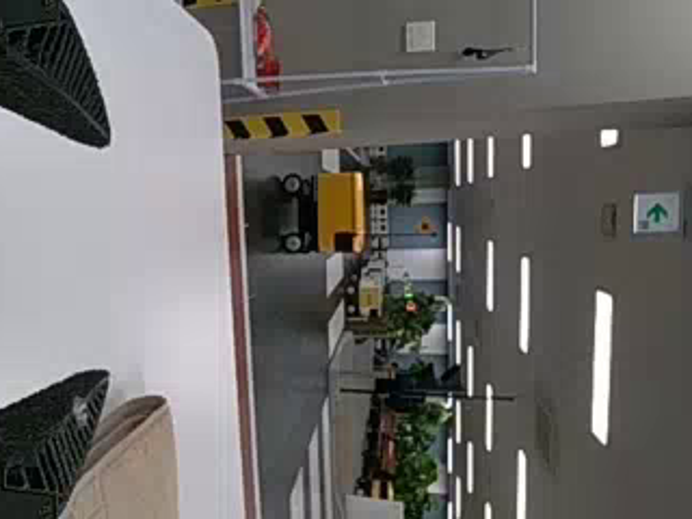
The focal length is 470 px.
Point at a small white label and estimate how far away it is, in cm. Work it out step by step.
Location: (656, 206)
Edges: (657, 193), (657, 232)
Size in the image = 232 - 193 = 39 px
True size ~ 23.0 cm
Depth = focal length * true size / size in the image = 470 * 23.0 / 39 = 277.2 cm
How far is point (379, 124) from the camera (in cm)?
218.1
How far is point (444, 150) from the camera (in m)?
8.412
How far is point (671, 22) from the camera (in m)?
1.824
